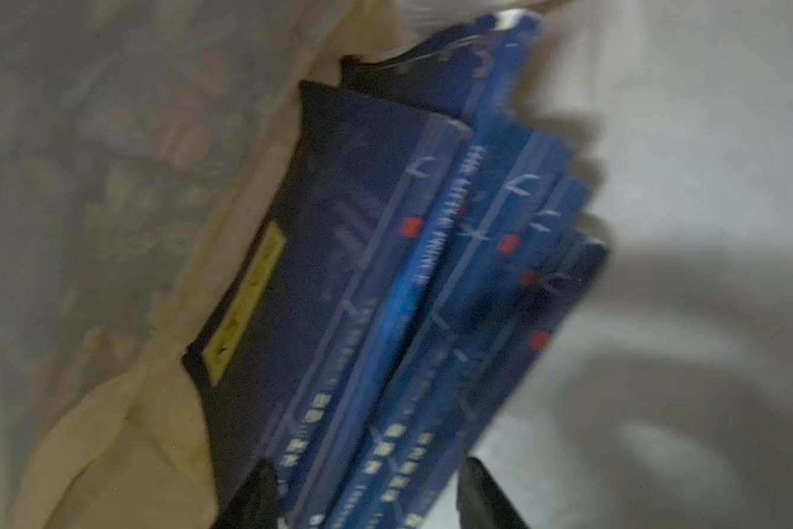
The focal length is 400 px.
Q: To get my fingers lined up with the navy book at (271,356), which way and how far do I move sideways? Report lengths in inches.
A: left: 1.8 inches
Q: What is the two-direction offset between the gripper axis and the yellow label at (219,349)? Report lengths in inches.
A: left: 3.3 inches / down: 2.0 inches
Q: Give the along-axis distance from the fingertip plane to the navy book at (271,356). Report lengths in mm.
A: 76 millimetres
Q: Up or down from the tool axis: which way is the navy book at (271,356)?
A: down
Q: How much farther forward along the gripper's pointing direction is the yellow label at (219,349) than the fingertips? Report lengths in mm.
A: 112 millimetres
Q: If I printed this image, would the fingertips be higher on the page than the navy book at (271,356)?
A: no
